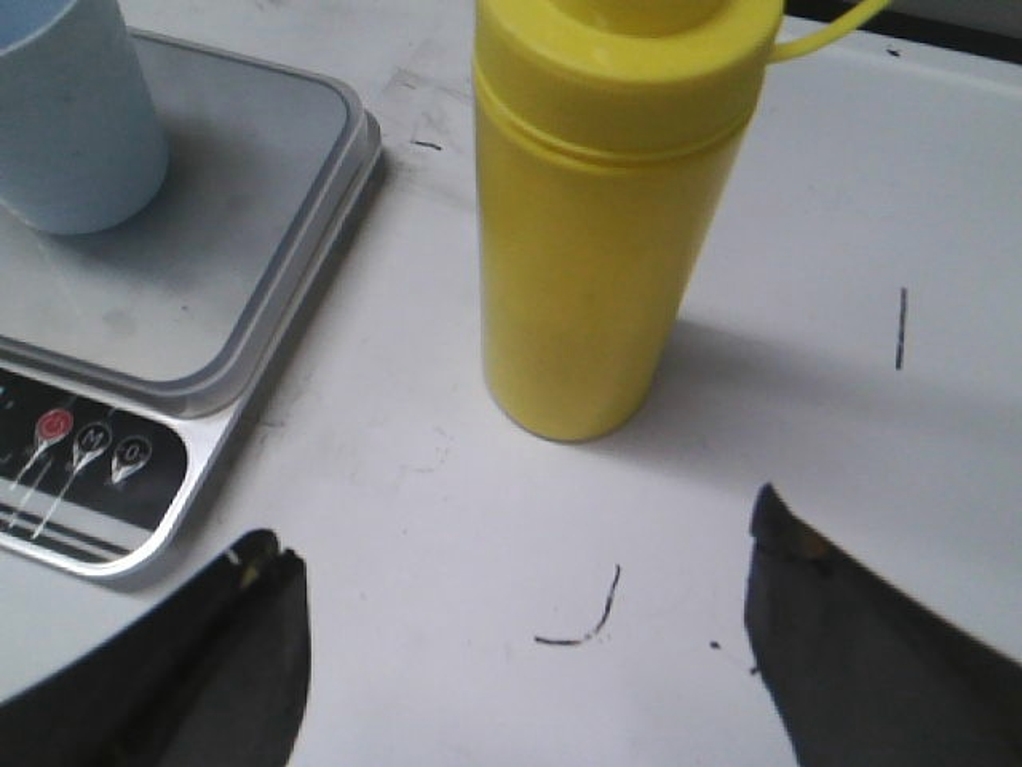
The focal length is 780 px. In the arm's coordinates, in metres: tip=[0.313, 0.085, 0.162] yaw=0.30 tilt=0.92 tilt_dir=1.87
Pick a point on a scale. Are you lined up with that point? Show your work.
Scale: pixel (144, 326)
Where the gripper would land if it went straight down: (524, 723)
Offset right in the picture ≈ -0.122 m
Offset up in the picture ≈ 0.115 m
Picture right, in the arm's axes = (cos(yaw), sin(yaw)) = (cos(0.30), sin(0.30)) = (0.955, 0.296)
Picture up, in the arm's axes = (-sin(yaw), cos(yaw)) = (-0.296, 0.955)
Move = offset right · picture right + offset up · picture up = -0.122 · (0.955, 0.296) + 0.115 · (-0.296, 0.955) = (-0.151, 0.074) m
New position = tip + move = (0.313, 0.085) + (-0.151, 0.074) = (0.162, 0.159) m
Length of the move = √((-0.151)² + 0.074²) = 0.168 m
Lined up (within 0.02 m)? 0.168 ≥ 0.02, so no
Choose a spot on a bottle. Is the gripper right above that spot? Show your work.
Bottle: pixel (615, 104)
Where the gripper would land if it went straight down: (524, 723)
Offset right in the picture ≈ 0.019 m
Offset up in the picture ≈ 0.084 m
Picture right, in the arm's axes = (cos(yaw), sin(yaw)) = (cos(0.30), sin(0.30)) = (0.955, 0.296)
Picture up, in the arm's axes = (-sin(yaw), cos(yaw)) = (-0.296, 0.955)
Move = offset right · picture right + offset up · picture up = 0.019 · (0.955, 0.296) + 0.084 · (-0.296, 0.955) = (-0.007, 0.086) m
New position = tip + move = (0.313, 0.085) + (-0.007, 0.086) = (0.306, 0.171) m
Length of the move = √((-0.007)² + 0.086²) = 0.086 m
Lined up (within 0.02 m)? 0.086 ≥ 0.02, so no
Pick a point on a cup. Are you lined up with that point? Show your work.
Cup: pixel (83, 143)
Where the gripper would land if it went straight down: (524, 723)
Offset right in the picture ≈ -0.130 m
Offset up in the picture ≈ 0.149 m
Picture right, in the arm's axes = (cos(yaw), sin(yaw)) = (cos(0.30), sin(0.30)) = (0.955, 0.296)
Picture up, in the arm's axes = (-sin(yaw), cos(yaw)) = (-0.296, 0.955)
Move = offset right · picture right + offset up · picture up = -0.130 · (0.955, 0.296) + 0.149 · (-0.296, 0.955) = (-0.168, 0.104) m
New position = tip + move = (0.313, 0.085) + (-0.168, 0.104) = (0.145, 0.189) m
Length of the move = √((-0.168)² + 0.104²) = 0.198 m
Lined up (within 0.02 m)? 0.198 ≥ 0.02, so no
